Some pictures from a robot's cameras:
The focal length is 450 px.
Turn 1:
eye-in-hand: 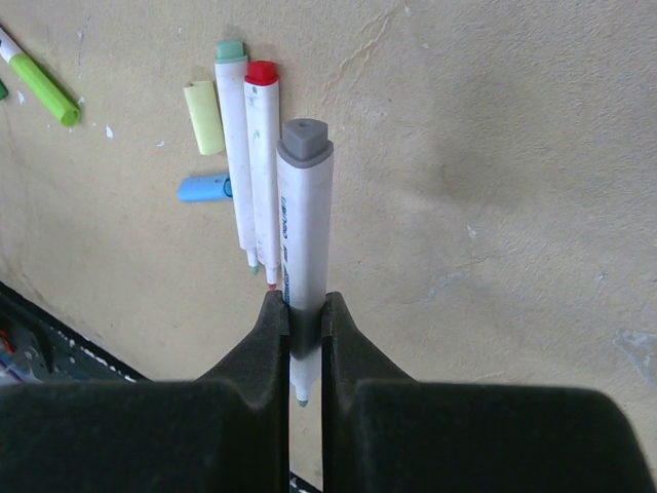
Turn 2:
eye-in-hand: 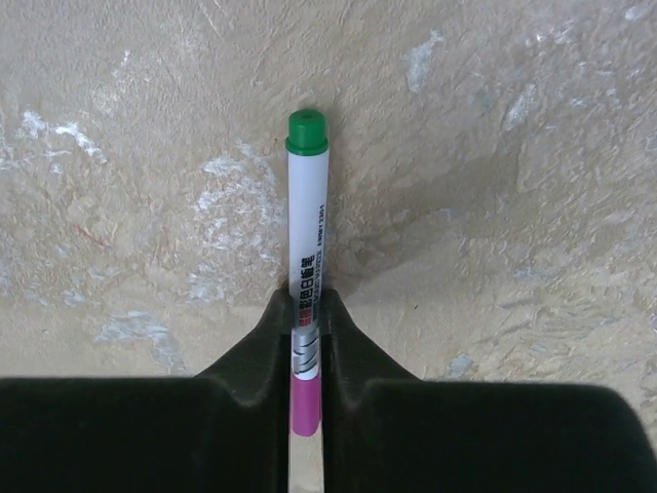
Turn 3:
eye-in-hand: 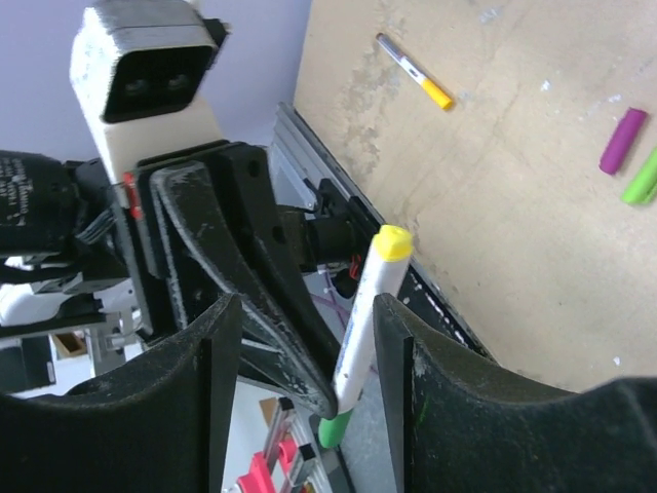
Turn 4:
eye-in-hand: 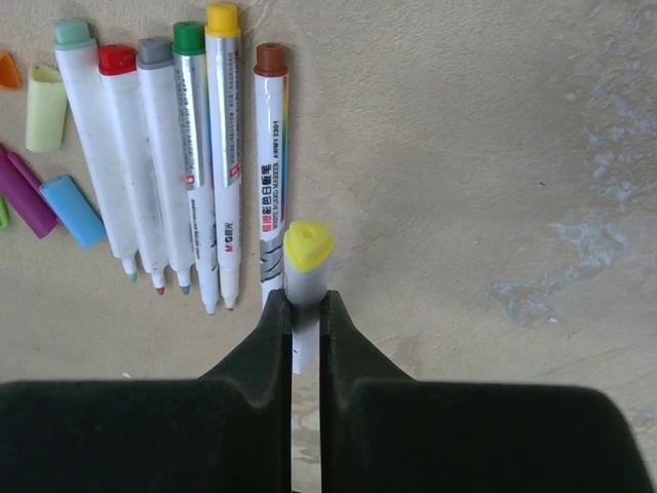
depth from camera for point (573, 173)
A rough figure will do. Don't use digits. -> sixteen centimetres
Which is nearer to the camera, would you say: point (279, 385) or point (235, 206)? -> point (279, 385)
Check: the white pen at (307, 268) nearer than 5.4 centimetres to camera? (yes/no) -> no
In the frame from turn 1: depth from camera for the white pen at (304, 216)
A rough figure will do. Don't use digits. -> ten centimetres
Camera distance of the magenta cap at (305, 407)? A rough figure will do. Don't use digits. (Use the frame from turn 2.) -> sixteen centimetres
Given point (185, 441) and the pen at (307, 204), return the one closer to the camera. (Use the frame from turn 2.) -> point (185, 441)
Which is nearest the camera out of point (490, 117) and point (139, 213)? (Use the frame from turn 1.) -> point (490, 117)
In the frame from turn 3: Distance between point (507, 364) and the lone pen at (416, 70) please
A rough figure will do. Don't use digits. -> thirty centimetres
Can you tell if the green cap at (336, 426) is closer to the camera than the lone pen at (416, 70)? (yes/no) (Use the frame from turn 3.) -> yes
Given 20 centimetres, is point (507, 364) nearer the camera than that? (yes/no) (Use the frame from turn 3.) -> no
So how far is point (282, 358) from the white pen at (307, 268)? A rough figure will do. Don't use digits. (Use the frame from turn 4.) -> three centimetres
